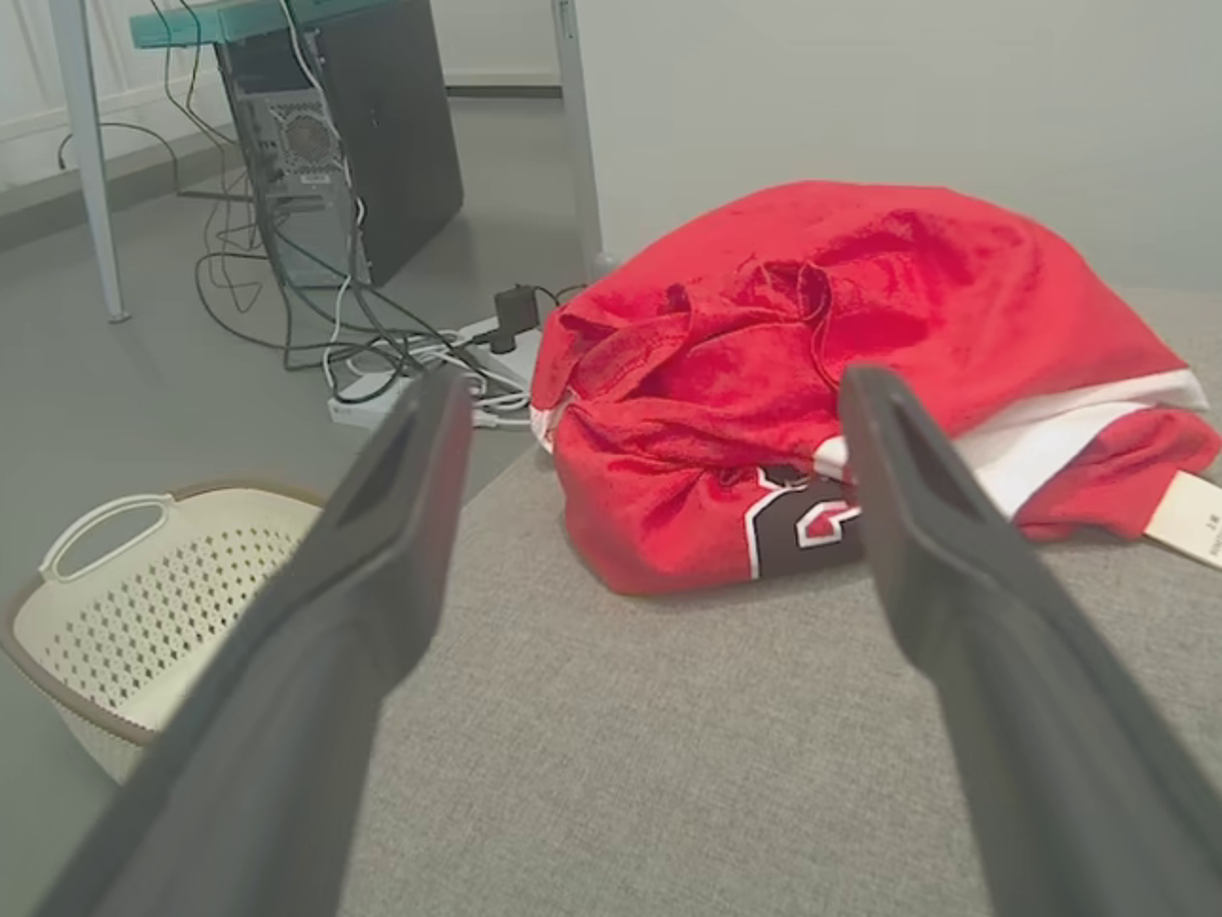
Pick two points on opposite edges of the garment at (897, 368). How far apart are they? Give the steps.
True size ≈ 25.5 cm
Edge pixels: (533, 412), (1156, 337)
Size in pixels = √((1156 − 533)² + (412 − 337)²) = 627 px
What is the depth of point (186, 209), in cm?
239.8
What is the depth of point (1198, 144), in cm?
72.2
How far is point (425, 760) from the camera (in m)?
0.278
